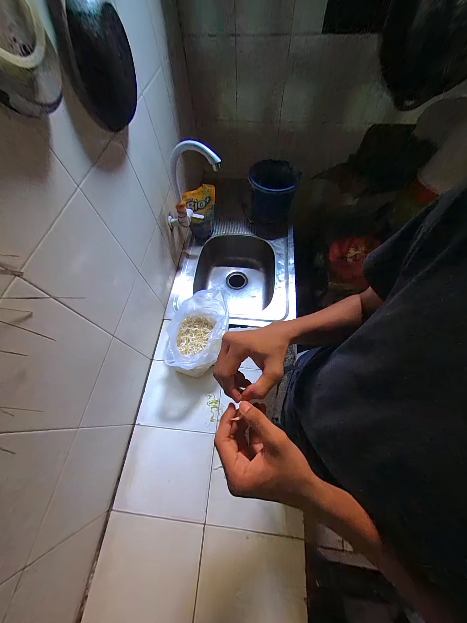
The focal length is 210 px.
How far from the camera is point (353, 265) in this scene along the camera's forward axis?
39.03 inches

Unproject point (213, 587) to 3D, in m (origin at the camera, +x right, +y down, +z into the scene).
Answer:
(-0.048, 0.665, 0.503)

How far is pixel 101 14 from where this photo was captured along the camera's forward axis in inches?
13.48

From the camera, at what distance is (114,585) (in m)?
0.494

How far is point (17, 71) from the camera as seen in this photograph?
0.248 metres

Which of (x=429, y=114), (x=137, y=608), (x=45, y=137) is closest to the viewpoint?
(x=45, y=137)

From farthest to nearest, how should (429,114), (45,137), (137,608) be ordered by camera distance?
1. (429,114)
2. (137,608)
3. (45,137)

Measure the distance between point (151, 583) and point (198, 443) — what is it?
0.987 ft

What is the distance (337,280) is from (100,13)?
1.064 m

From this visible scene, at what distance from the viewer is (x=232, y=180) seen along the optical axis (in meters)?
1.202

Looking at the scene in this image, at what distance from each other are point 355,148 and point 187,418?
1.351m

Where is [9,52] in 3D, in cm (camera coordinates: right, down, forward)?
(-25.8, -29.8, 24.1)

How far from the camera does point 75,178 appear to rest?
379 millimetres

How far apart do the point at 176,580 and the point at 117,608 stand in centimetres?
13.2

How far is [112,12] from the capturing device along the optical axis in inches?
14.32

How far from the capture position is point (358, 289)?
103.3cm

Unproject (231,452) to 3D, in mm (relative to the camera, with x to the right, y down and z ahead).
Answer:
(-2, 169, 250)

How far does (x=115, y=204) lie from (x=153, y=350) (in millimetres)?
460

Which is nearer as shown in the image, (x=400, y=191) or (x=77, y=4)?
(x=77, y=4)

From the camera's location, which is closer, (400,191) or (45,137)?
(45,137)

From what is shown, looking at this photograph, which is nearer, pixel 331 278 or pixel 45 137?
pixel 45 137

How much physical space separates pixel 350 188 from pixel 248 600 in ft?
5.410

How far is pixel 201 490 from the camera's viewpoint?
22.62 inches
